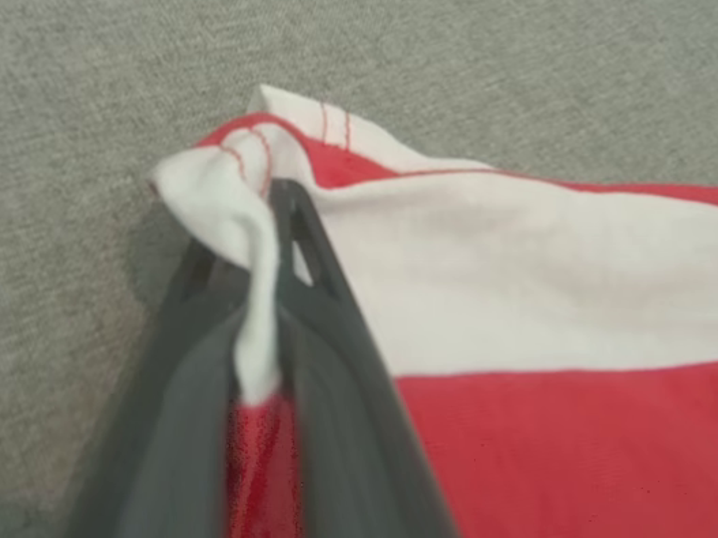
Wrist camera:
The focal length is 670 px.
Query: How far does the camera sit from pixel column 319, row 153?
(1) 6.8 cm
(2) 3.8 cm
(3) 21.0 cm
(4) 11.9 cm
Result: 4
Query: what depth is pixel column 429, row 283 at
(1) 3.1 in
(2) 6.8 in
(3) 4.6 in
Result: 3
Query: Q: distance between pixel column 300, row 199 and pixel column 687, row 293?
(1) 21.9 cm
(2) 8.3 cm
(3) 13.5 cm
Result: 2
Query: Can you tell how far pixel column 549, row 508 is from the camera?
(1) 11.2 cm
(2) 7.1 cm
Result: 1
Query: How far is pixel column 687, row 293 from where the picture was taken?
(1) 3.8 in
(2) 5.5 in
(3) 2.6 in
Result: 2
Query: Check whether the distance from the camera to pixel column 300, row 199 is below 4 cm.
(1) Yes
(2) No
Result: 2
